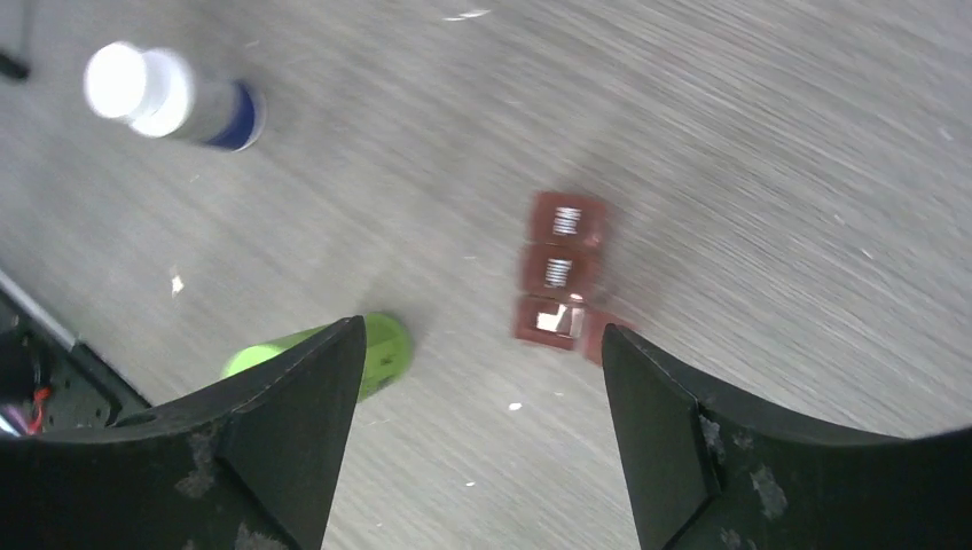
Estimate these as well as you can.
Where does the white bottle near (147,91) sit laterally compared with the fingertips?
18.6 centimetres left.

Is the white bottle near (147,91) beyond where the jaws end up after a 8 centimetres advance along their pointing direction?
Yes.

